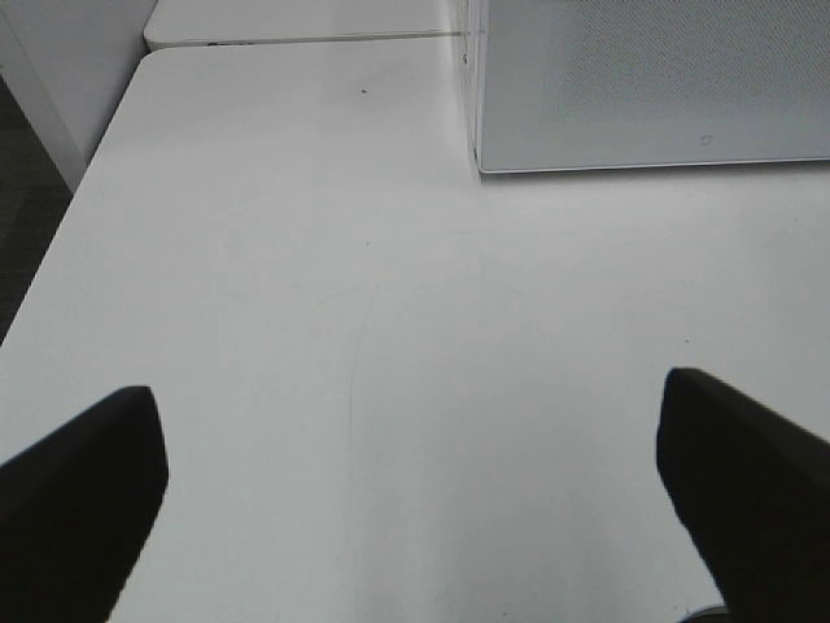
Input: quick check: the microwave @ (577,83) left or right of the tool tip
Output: right
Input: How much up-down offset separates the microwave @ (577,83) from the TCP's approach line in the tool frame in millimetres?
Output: up by 42 millimeters
